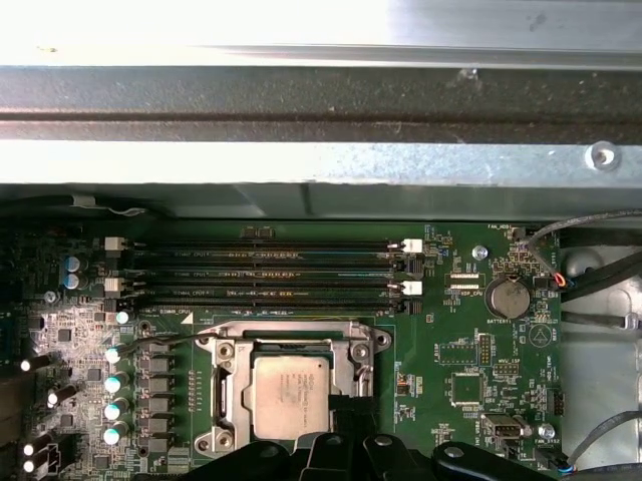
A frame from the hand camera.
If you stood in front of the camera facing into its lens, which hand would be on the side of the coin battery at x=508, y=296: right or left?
Left
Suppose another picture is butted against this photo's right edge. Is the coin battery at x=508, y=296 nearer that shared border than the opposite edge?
Yes
